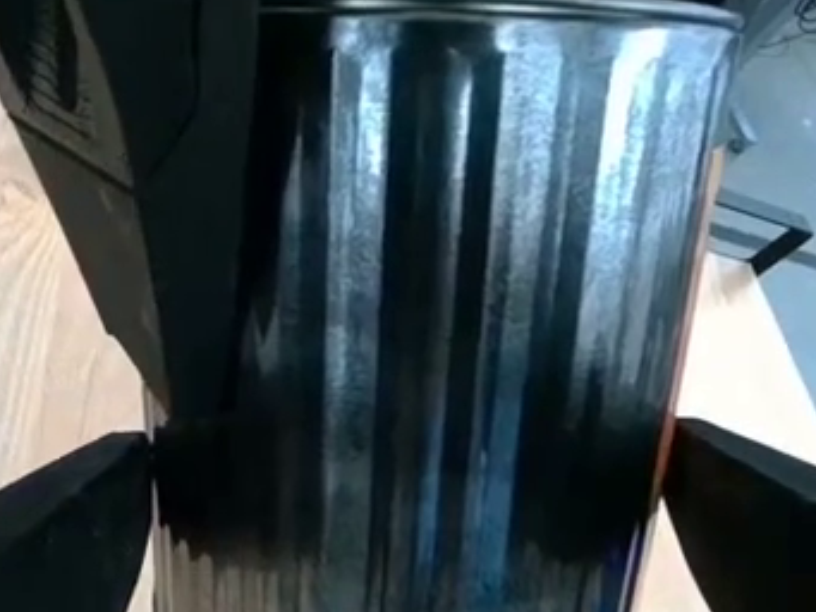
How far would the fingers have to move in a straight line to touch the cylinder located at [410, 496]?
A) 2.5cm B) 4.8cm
A

